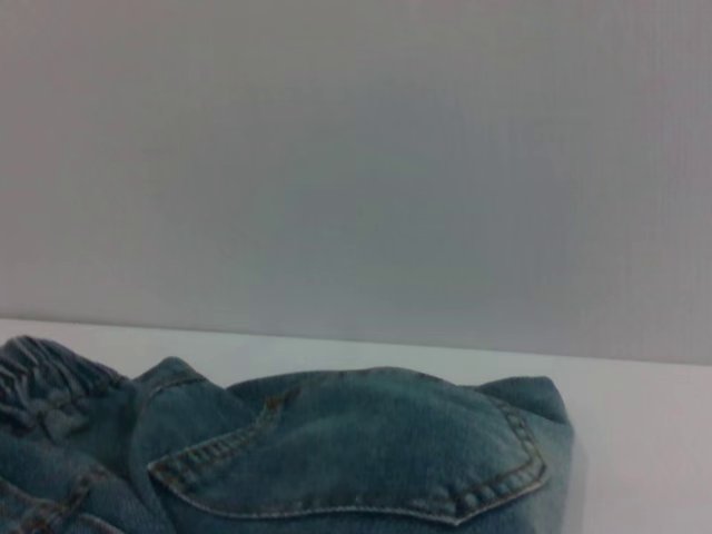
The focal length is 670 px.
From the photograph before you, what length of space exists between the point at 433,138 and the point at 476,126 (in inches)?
0.84

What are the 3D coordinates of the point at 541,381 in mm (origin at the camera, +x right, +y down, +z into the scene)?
(86, 55, 329)

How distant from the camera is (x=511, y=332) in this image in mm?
350

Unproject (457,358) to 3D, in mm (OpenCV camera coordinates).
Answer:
(52, 50, 372)

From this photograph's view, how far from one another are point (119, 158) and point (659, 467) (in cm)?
31.5

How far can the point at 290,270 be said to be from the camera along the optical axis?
1.264ft

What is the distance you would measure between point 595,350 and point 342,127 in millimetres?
166

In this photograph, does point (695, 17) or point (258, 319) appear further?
point (258, 319)

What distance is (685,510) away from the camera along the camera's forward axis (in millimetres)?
252

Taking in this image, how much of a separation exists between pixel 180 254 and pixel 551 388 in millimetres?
228

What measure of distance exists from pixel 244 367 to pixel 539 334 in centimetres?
17.3

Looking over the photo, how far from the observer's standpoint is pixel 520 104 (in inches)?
11.23

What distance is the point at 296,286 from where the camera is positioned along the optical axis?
1.281 feet

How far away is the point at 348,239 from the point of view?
0.357 metres

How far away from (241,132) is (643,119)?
0.190 m

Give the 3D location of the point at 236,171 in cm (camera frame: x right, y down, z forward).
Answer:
(-6.8, -5.1, 36.1)

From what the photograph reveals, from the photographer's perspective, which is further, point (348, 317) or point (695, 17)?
point (348, 317)

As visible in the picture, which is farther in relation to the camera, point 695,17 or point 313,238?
point 313,238

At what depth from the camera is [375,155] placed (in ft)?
1.065

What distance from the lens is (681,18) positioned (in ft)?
0.821

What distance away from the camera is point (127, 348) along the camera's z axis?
1.471ft
